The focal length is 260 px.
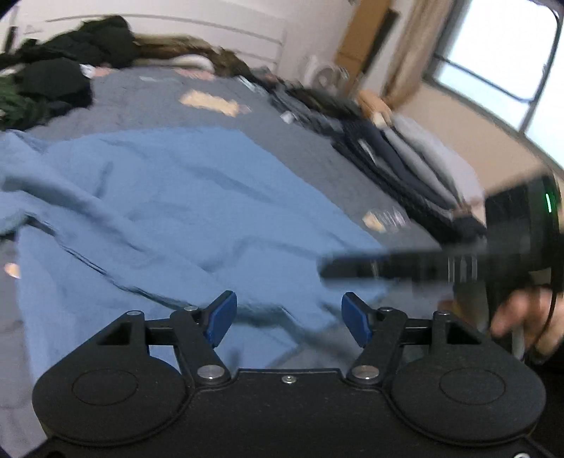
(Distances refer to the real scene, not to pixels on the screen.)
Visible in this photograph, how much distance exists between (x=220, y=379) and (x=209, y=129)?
2.033ft

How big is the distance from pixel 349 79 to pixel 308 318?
6.501 feet

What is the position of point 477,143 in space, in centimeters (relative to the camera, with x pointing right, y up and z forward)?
(115.0, 55.8, 126.4)

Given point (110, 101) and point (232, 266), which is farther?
point (110, 101)

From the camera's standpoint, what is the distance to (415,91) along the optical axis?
146.9cm

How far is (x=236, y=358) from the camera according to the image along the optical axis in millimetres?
205

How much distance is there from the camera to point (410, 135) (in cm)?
57.9

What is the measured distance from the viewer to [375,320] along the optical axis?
0.105 m

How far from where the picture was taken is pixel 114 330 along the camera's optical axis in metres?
0.076

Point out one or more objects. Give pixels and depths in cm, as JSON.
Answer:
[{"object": "grey bedspread", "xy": [282, 116], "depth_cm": 84.8}, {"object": "blue garment", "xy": [169, 197], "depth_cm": 34.2}]

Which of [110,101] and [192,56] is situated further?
[192,56]

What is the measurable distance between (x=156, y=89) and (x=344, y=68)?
1531 millimetres

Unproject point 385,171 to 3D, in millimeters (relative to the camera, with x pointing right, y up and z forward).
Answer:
(243, 160, 634)

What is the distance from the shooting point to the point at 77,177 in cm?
29.5

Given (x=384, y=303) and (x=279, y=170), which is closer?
(x=384, y=303)

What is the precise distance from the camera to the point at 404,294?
14.32 inches

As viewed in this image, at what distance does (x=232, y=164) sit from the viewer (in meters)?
0.480

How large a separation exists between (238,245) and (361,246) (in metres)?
0.206
